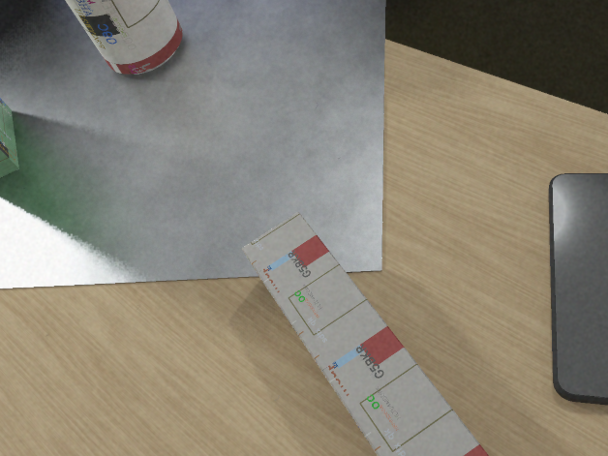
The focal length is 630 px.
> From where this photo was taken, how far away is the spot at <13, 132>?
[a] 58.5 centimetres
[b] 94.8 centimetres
[a]
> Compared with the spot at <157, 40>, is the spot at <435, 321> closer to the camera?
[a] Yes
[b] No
[a]
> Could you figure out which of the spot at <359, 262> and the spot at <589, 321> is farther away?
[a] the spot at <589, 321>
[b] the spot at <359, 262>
[b]
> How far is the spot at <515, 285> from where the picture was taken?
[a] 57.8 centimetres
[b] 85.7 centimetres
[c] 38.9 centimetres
[c]
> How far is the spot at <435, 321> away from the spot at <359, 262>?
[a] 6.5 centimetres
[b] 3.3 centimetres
[a]
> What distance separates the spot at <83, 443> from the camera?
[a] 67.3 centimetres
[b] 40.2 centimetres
[b]
